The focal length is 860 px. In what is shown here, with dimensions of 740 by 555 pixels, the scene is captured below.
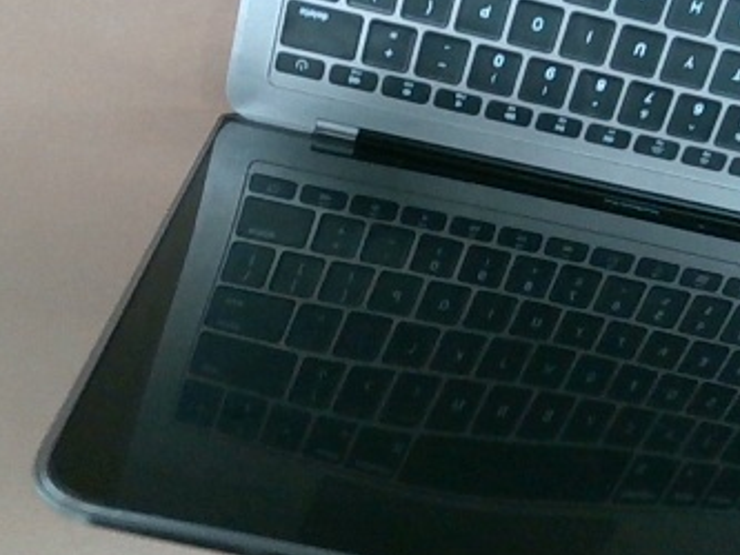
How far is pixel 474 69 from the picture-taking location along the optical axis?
0.966ft

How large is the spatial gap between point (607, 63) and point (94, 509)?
0.742ft

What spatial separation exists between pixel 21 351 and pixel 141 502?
0.22m

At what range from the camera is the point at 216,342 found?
0.19m

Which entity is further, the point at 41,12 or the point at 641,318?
the point at 41,12

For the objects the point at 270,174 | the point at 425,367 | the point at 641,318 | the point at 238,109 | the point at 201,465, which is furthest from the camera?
the point at 238,109

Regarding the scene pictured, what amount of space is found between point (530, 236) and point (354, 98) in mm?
78

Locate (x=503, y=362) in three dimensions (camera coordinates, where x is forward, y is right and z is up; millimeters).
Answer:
(216, 33, -21)

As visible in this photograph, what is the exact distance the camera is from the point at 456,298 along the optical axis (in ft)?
0.77

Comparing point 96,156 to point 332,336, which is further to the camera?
point 96,156

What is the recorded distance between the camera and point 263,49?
29.0cm

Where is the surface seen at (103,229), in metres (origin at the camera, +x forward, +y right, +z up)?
(0.323, -0.100, 0.018)

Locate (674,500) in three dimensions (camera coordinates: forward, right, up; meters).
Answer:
(0.186, 0.065, -0.047)

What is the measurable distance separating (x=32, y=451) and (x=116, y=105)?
0.15m

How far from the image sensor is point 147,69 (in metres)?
0.30

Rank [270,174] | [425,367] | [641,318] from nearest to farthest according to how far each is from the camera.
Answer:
[425,367] → [641,318] → [270,174]

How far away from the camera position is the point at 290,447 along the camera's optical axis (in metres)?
0.17

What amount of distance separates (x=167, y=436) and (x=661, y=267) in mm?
180

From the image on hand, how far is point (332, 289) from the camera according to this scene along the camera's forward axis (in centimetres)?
22.5

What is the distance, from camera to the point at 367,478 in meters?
0.17

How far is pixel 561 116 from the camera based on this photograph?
30.3cm

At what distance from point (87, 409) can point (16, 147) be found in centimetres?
17.6

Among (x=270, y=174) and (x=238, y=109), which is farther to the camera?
(x=238, y=109)
